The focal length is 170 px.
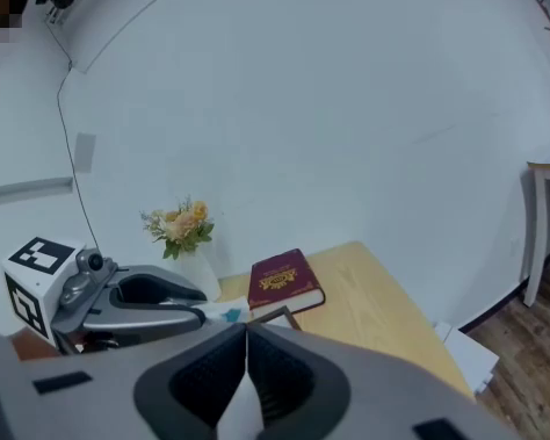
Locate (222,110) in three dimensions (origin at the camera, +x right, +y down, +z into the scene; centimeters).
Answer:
(-16.0, -36.2, 51.3)

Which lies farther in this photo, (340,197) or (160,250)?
(160,250)

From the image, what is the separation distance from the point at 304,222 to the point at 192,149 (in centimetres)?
45.0

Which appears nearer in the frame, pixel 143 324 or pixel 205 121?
pixel 143 324

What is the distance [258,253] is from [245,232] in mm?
83

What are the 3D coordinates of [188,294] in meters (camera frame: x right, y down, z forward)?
(-0.086, 0.076, 0.154)

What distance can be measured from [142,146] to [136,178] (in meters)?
0.130

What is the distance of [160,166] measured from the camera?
0.557 m

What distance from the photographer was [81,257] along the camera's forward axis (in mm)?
103

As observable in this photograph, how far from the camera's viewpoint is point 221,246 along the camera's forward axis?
588 millimetres

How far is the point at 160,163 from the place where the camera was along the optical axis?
555mm

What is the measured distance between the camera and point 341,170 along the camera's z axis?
519 millimetres

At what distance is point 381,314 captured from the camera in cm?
26.6

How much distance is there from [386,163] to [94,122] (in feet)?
4.087

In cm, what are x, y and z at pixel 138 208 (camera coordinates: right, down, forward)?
(-55.6, -5.9, 59.0)

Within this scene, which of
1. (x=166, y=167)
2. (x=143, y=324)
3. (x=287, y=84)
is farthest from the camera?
(x=166, y=167)

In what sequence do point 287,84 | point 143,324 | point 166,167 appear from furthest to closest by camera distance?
point 166,167 → point 287,84 → point 143,324

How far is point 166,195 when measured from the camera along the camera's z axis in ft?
1.882

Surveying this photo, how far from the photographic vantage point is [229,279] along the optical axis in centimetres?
58.5

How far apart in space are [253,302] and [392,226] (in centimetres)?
48.6

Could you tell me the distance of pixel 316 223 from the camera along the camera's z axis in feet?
1.812

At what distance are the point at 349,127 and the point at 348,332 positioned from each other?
52.6 centimetres
